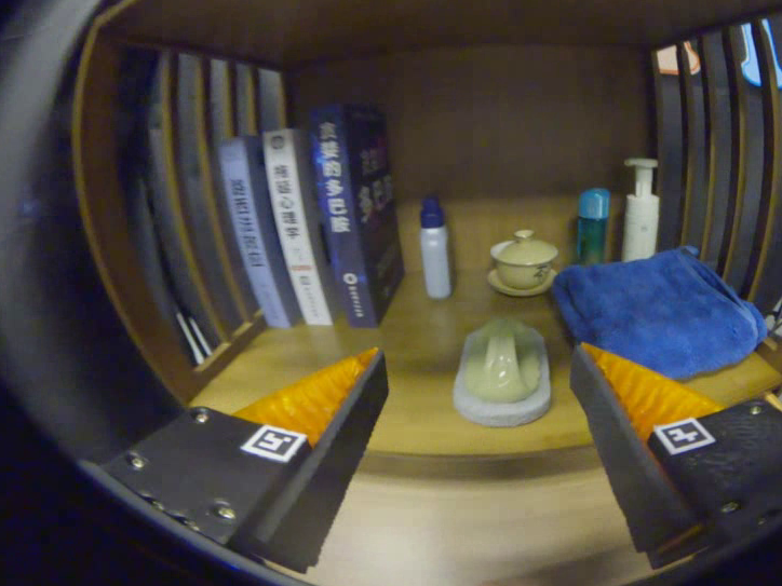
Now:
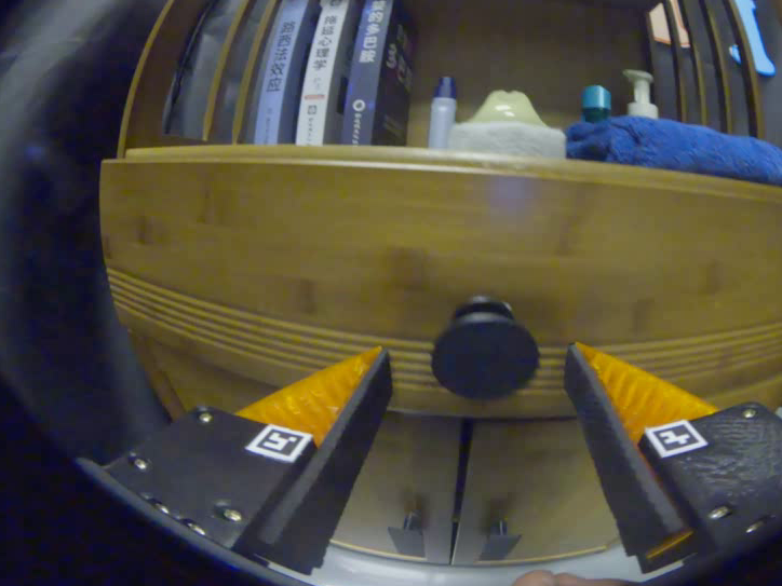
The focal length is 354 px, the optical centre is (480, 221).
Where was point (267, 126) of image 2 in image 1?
[269, 302]
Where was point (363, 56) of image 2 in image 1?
[335, 224]
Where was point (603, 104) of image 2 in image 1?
[601, 213]
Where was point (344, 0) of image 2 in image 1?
[285, 139]
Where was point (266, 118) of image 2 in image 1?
[264, 293]
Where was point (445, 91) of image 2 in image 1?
[432, 219]
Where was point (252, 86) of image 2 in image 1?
[234, 269]
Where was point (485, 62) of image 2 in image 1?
[467, 147]
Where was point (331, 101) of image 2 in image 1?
[319, 268]
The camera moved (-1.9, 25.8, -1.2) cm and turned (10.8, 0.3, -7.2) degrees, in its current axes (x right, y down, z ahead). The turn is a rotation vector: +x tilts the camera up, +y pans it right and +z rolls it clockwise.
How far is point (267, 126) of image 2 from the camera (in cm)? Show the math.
Same point in image 1: (269, 302)
Lens distortion: too large to triangulate
Depth by eye ≈ 33.4 cm
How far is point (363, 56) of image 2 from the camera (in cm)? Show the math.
Same point in image 1: (335, 224)
Lens distortion: too large to triangulate
Depth by eye ≈ 34.0 cm
